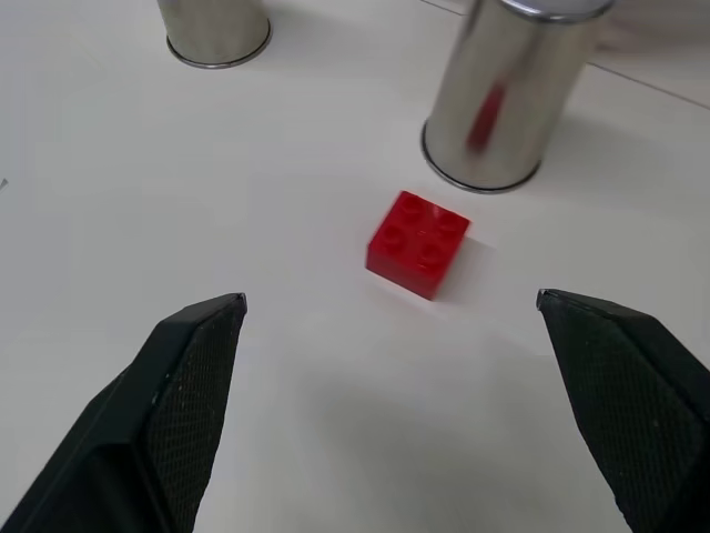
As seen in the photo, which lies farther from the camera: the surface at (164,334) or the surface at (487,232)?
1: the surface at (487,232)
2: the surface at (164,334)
1
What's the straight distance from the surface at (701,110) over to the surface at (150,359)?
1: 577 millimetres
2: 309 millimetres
2
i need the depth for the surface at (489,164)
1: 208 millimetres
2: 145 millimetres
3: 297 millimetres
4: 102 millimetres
1
